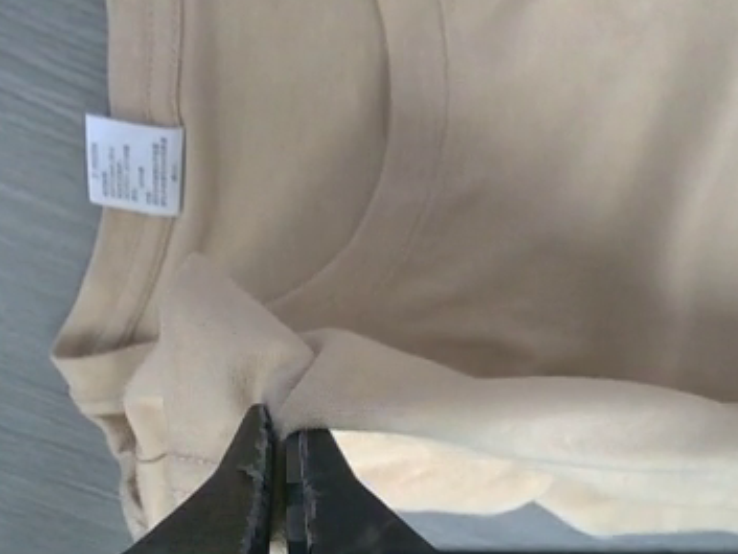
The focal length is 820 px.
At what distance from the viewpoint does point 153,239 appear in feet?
0.907

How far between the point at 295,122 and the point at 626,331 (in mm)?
130

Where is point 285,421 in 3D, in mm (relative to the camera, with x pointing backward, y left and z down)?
(-139, 14, 25)

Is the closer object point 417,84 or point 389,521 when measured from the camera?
point 389,521

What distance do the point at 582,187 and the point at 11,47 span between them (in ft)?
0.606

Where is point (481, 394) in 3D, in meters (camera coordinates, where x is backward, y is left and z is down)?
(-0.236, -0.032, 0.034)

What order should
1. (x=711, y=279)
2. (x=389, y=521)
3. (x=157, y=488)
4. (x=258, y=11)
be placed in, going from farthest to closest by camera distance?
1. (x=157, y=488)
2. (x=711, y=279)
3. (x=258, y=11)
4. (x=389, y=521)

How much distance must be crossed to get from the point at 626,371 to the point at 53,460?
0.221 metres

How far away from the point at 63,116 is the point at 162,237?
50 millimetres

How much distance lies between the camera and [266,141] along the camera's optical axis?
26.2 cm

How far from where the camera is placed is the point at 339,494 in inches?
3.90

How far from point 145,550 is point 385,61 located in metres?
0.196

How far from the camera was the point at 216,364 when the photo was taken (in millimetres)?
171

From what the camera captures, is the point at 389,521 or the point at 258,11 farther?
the point at 258,11

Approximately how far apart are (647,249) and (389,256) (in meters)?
0.083

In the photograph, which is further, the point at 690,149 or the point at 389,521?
the point at 690,149

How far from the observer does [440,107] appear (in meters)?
0.257

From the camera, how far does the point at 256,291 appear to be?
0.914ft

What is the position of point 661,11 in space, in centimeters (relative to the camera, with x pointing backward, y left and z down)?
(-24.4, -8.3, -7.5)

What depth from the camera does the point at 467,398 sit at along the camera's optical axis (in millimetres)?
231

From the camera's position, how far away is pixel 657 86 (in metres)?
0.252

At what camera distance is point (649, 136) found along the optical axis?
0.848 feet

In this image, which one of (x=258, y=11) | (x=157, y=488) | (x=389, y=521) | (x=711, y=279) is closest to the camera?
(x=389, y=521)
